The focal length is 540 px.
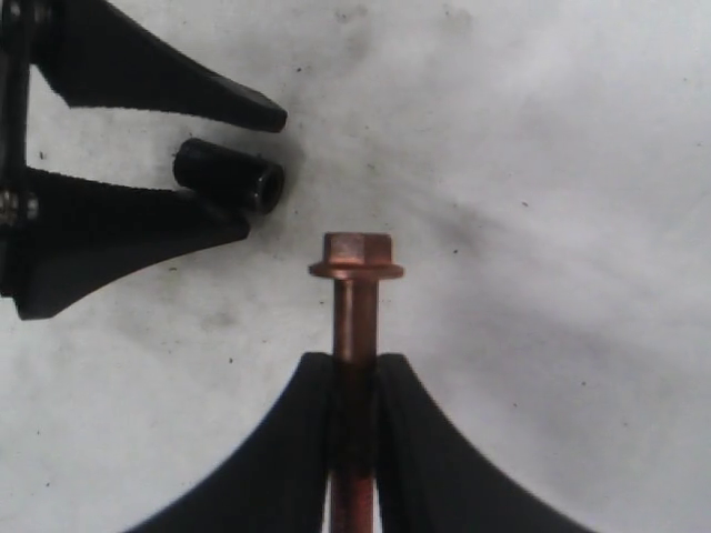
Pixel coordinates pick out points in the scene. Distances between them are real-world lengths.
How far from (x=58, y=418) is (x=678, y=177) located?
25.0 centimetres

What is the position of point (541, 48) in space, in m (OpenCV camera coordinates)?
(0.056, -0.059, 0.166)

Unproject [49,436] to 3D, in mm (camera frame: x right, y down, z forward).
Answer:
(-132, 84, 236)

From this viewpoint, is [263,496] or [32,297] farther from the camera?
[32,297]

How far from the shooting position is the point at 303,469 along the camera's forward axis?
74mm

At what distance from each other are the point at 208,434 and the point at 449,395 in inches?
3.78

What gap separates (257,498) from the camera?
0.067 m

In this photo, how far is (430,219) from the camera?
7.10 inches

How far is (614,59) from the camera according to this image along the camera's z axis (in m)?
0.161

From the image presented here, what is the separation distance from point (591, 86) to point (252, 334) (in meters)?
0.141

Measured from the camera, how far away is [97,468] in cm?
23.0

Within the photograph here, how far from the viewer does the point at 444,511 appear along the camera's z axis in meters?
0.064

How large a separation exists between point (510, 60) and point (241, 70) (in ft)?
0.304

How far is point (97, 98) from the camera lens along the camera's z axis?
5.20 inches

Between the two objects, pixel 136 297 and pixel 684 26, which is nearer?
pixel 684 26

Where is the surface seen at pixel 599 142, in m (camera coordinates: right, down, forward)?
(0.072, -0.030, 0.164)

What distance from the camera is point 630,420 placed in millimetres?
167

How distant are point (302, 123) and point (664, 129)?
0.113 m

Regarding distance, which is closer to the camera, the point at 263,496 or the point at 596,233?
the point at 263,496

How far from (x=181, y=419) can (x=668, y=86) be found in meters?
0.203

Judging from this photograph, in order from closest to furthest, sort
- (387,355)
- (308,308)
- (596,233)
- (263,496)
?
1. (263,496)
2. (387,355)
3. (596,233)
4. (308,308)

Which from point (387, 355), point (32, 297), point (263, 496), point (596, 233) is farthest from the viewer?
point (596, 233)

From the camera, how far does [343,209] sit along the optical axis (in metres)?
0.189
